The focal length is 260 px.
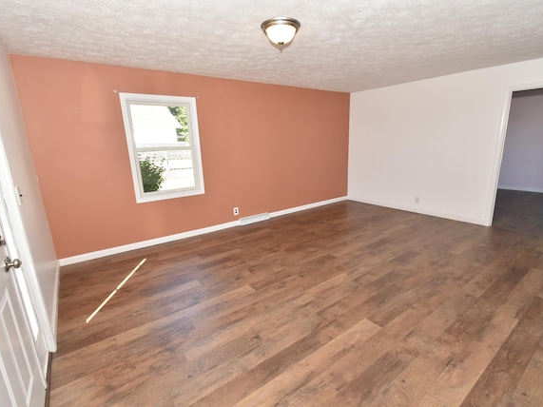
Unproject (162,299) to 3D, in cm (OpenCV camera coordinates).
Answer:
(-105, 92, 259)

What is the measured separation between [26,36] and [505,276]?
5.16 m

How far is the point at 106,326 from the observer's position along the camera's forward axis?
224 centimetres

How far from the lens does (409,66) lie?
3.61m

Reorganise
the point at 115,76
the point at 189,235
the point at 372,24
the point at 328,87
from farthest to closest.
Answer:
the point at 328,87, the point at 189,235, the point at 115,76, the point at 372,24

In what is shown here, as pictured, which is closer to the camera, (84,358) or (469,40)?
(84,358)

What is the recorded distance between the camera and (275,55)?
3098 mm

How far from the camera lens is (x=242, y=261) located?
3.32 meters

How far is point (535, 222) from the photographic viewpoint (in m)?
4.25

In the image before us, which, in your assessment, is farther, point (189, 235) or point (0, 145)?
point (189, 235)

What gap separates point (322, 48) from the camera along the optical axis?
2843 mm

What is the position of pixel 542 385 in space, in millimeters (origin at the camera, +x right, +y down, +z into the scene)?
(1617, 1086, 1520)

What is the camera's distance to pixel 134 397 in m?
1.60

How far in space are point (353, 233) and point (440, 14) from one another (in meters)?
2.81

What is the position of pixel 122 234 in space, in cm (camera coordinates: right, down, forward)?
(-203, 42, 368)

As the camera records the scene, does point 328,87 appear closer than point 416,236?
No

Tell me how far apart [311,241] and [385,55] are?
101 inches

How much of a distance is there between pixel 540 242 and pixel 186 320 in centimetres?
453

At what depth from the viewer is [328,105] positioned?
5454 mm

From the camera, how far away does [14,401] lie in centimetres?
119

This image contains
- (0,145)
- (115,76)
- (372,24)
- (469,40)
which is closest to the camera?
(0,145)

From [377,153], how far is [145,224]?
458cm

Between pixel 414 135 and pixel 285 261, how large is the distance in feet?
11.7
